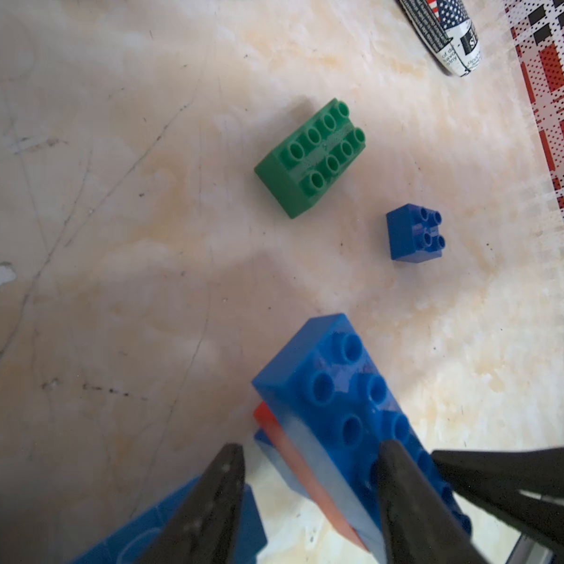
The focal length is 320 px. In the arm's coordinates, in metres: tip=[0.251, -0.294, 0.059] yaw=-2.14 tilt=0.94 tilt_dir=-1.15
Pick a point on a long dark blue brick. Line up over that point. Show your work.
Long dark blue brick: pixel (345, 390)
Going straight down, the gripper lands at: (308, 458)
Error right in the picture ≈ 0.009 m
Error up in the picture ≈ 0.018 m
Picture right, in the arm's axes = (cos(yaw), sin(yaw)) = (cos(-2.14), sin(-2.14)) = (-0.539, -0.842)
Picture up, in the arm's axes = (-sin(yaw), cos(yaw)) = (0.842, -0.539)
Move = error right · picture right + error up · picture up = 0.009 · (-0.539, -0.842) + 0.018 · (0.842, -0.539) = (0.010, -0.017) m
New position = tip + move = (0.251, -0.294) + (0.010, -0.017) = (0.261, -0.311) m
Distance to move = √(0.010² + (-0.017)²) = 0.01972 m
Already lined up (within 0.02 m)? 0.01972 < 0.02, so yes
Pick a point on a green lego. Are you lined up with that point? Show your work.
Green lego: pixel (311, 156)
Going straight down, the gripper lands at: (308, 458)
Error right in the picture ≈ 0.023 m
Error up in the picture ≈ 0.122 m
Picture right, in the arm's axes = (cos(yaw), sin(yaw)) = (cos(-2.14), sin(-2.14)) = (-0.539, -0.842)
Picture up, in the arm's axes = (-sin(yaw), cos(yaw)) = (0.842, -0.539)
Move = error right · picture right + error up · picture up = 0.023 · (-0.539, -0.842) + 0.122 · (0.842, -0.539) = (0.090, -0.085) m
New position = tip + move = (0.251, -0.294) + (0.090, -0.085) = (0.341, -0.379) m
Distance to move = √(0.090² + (-0.085)²) = 0.124 m
Lined up (within 0.02 m)? 0.124 ≥ 0.02, so no
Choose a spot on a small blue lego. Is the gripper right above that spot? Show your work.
Small blue lego: pixel (414, 234)
Going straight down, the gripper lands at: (308, 458)
Error right in the picture ≈ 0.108 m
Error up in the picture ≈ 0.104 m
Picture right, in the arm's axes = (cos(yaw), sin(yaw)) = (cos(-2.14), sin(-2.14)) = (-0.539, -0.842)
Picture up, in the arm's axes = (-sin(yaw), cos(yaw)) = (0.842, -0.539)
Move = error right · picture right + error up · picture up = 0.108 · (-0.539, -0.842) + 0.104 · (0.842, -0.539) = (0.029, -0.147) m
New position = tip + move = (0.251, -0.294) + (0.029, -0.147) = (0.280, -0.441) m
Distance to move = √(0.029² + (-0.147)²) = 0.150 m
Lined up (within 0.02 m)? 0.150 ≥ 0.02, so no
